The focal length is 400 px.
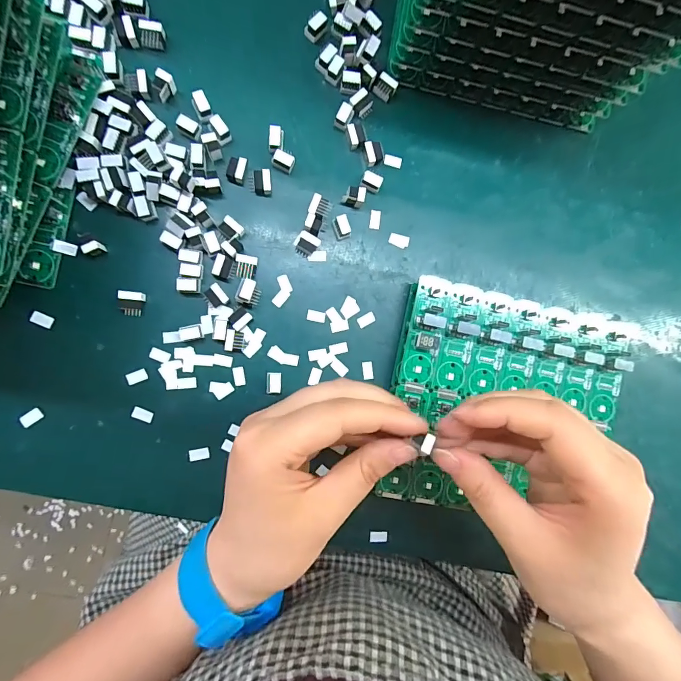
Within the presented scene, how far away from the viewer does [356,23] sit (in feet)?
0.811

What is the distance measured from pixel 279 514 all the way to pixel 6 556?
107.1 centimetres

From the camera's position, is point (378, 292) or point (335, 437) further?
point (378, 292)

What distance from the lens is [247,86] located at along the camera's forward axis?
0.251 meters

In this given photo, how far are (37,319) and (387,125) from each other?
0.800 ft

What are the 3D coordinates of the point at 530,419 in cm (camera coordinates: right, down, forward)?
(7.7, 3.2, 16.2)

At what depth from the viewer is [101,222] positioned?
0.780 feet

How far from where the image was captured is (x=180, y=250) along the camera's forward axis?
23.3cm

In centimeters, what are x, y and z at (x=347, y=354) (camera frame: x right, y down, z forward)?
(0.5, 0.9, 25.8)

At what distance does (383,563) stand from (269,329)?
0.672ft

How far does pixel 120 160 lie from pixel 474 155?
0.730ft

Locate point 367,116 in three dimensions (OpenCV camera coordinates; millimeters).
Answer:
(17, -143, 255)

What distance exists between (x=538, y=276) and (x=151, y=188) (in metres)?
0.255

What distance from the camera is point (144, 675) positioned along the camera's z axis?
0.651 ft

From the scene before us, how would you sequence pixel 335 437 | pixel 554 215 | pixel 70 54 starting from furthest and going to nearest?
pixel 554 215 > pixel 70 54 > pixel 335 437

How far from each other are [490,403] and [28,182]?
25.1 cm

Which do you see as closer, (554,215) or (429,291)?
(429,291)

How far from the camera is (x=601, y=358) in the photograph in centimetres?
25.4

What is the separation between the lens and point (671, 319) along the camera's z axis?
0.292 metres

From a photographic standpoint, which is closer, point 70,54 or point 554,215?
point 70,54

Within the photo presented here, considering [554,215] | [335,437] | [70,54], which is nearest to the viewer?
[335,437]

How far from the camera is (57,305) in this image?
0.235m

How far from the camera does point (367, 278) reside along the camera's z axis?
26.1 cm
